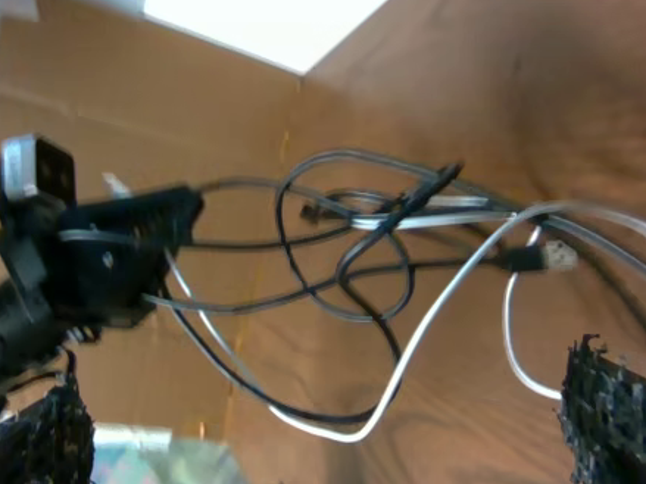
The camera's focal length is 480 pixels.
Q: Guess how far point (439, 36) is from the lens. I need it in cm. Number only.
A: 54.8
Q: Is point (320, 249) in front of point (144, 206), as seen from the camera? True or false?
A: false
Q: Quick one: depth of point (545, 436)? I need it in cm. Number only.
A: 31.4
